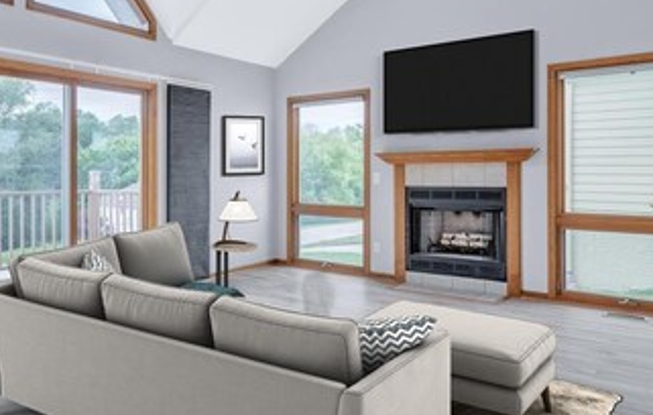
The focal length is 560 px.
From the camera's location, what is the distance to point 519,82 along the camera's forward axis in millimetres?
5749

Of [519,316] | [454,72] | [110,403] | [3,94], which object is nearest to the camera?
[110,403]

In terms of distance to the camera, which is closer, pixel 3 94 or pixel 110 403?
pixel 110 403

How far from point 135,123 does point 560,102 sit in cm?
404

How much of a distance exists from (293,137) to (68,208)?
3.31m

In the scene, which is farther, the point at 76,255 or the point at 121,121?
the point at 121,121

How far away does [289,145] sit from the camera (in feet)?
23.8

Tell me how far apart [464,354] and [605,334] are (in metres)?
2.46

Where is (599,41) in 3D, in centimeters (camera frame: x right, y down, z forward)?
(232, -147, 543)

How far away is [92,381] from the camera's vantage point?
218 cm

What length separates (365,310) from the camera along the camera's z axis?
5084 mm

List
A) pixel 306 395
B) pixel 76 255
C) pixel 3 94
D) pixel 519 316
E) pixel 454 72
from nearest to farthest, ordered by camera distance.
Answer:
pixel 306 395 → pixel 76 255 → pixel 3 94 → pixel 519 316 → pixel 454 72

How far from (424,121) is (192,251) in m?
2.86

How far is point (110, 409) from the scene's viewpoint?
214 cm

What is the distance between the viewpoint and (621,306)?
5.45 meters

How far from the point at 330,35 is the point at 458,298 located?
3.37 metres

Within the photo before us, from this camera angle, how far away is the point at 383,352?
197 centimetres

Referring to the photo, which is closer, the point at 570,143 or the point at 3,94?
the point at 3,94

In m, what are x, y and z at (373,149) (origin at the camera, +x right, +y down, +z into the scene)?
(0.48, -0.68, 6.66)

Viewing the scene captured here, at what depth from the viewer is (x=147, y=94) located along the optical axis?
214 inches

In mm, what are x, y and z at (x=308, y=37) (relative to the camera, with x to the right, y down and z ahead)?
(-271, -2119, 7000)

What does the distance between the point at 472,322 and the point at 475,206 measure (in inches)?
124

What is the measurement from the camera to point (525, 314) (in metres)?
5.16
